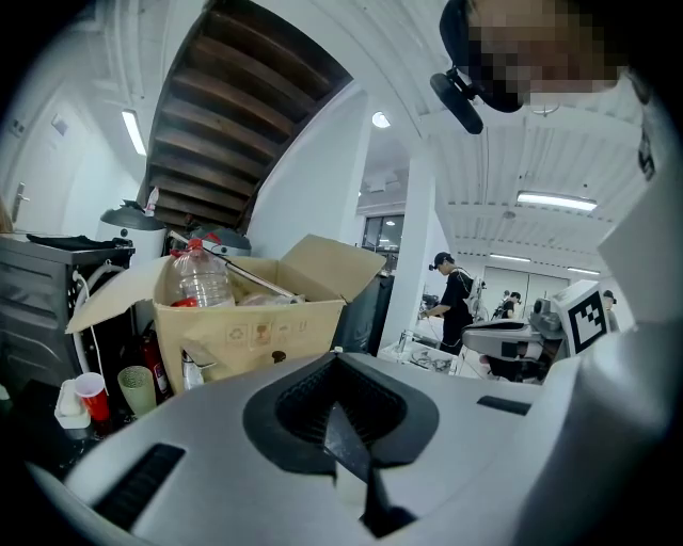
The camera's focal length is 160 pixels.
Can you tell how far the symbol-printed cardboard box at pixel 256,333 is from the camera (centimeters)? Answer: 36
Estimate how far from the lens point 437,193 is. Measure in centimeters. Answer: 219
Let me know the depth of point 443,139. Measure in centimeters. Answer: 131
